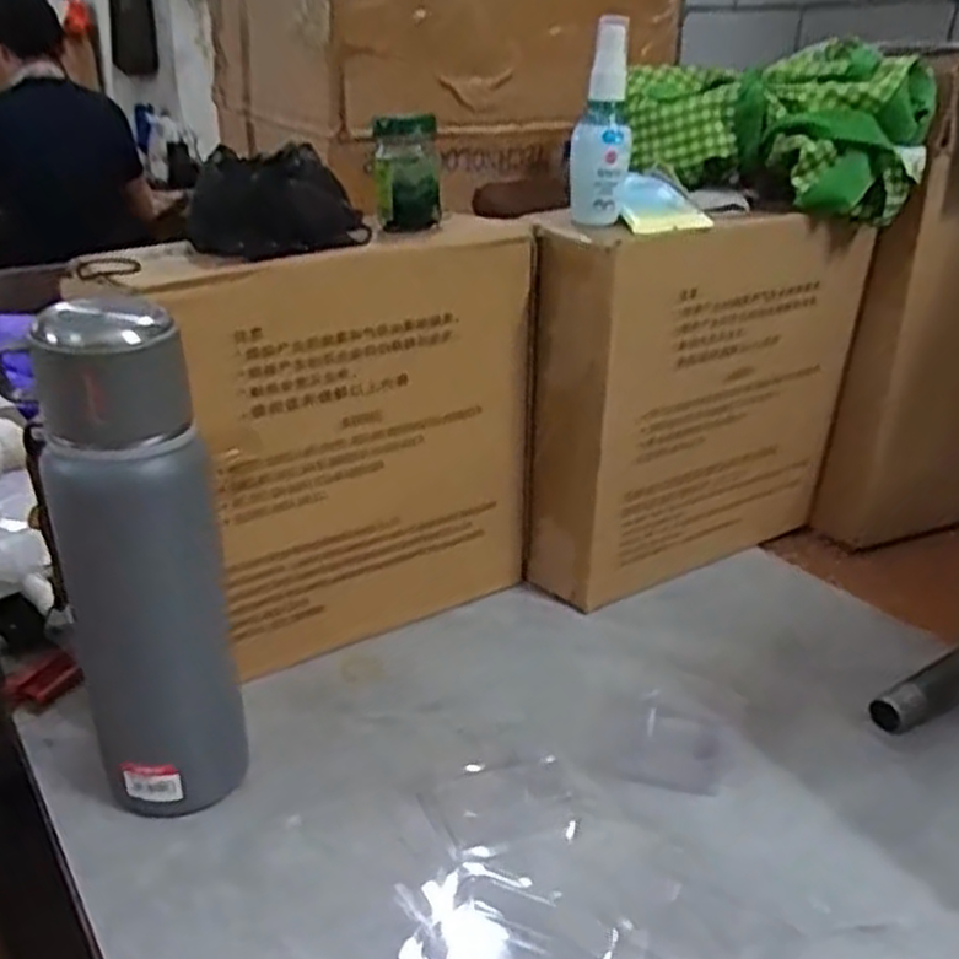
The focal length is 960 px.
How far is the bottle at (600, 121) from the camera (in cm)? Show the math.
Edges: (601, 15), (601, 228)
Physical size ≈ 14.0 cm
Size in the image = 228 - 15 = 213 px
Distance = focal length · physical size / size in the image = 960 · 14.0 / 213 = 63.1 cm
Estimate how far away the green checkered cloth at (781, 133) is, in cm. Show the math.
Edges: (626, 86), (926, 147)
Physical size ≈ 22.5 cm
Size in the image = √((926 - 626)² + (147 - 86)²) = 306 px
Distance = focal length · physical size / size in the image = 960 · 22.5 / 306 = 70.6 cm
